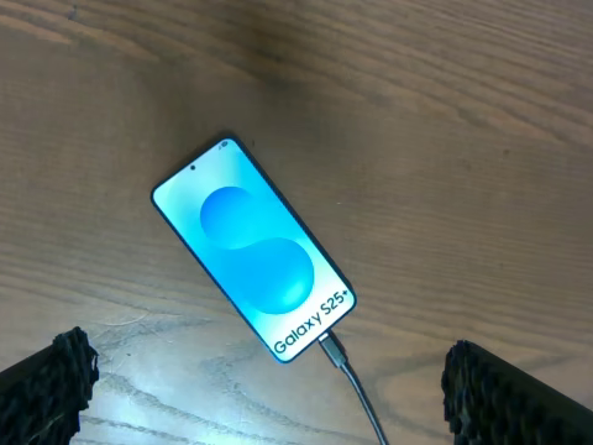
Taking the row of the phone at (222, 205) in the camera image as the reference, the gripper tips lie below it.
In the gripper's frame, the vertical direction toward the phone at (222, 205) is down.
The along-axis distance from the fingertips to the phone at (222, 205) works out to 7.5 inches.
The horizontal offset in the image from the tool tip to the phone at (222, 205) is 1.3 inches left.
